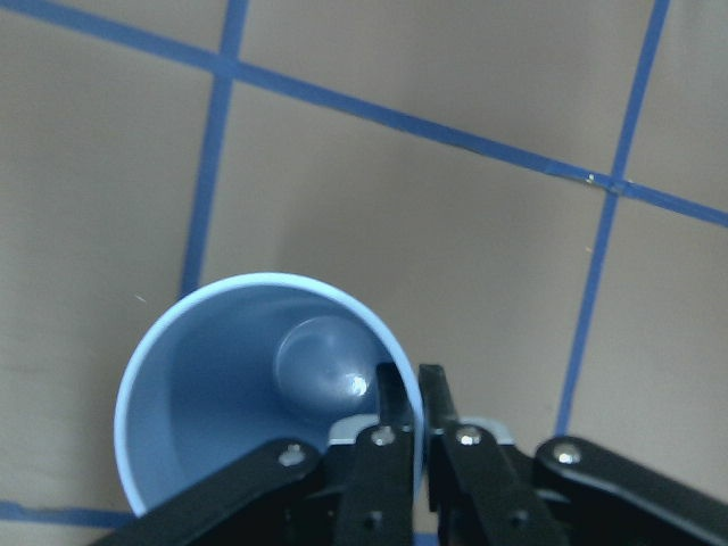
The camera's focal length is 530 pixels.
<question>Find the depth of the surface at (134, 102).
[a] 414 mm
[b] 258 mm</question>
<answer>b</answer>
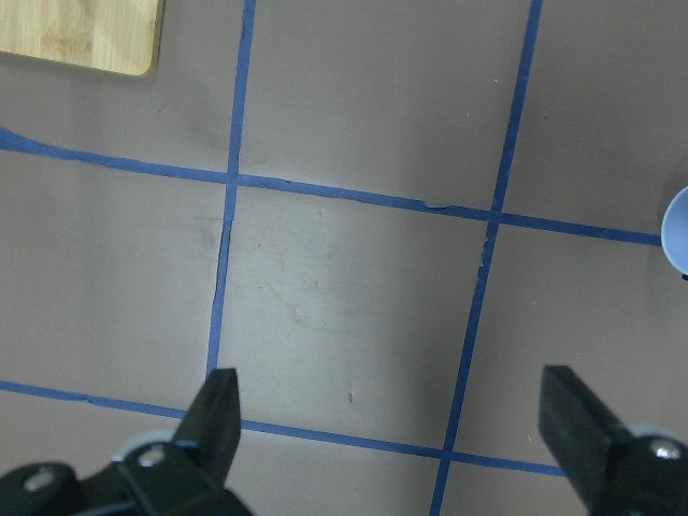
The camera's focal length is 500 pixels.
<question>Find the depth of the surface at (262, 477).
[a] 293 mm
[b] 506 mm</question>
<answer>b</answer>
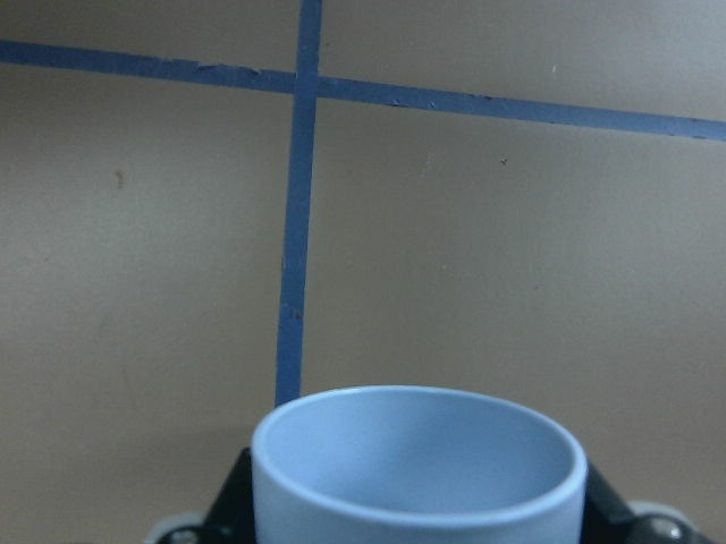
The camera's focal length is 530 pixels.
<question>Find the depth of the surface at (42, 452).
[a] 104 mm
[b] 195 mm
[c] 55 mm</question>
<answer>b</answer>
